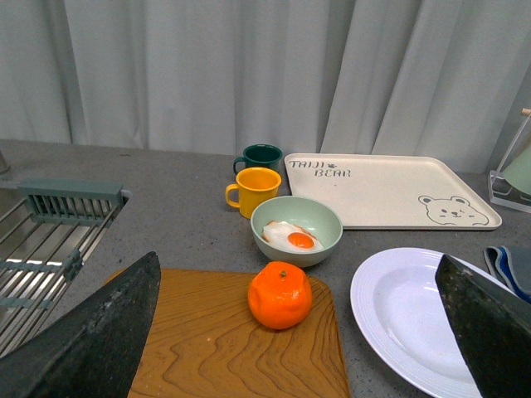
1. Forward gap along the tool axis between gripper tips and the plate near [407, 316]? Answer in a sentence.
The remaining forward travel before the fingers are even with the plate near [407, 316] is 20.9 cm.
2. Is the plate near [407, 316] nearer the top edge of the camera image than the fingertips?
No.
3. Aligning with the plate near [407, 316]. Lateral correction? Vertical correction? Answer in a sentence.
To aim the arm at the plate near [407, 316], jog it 17.0 cm to the right and 26.3 cm down.
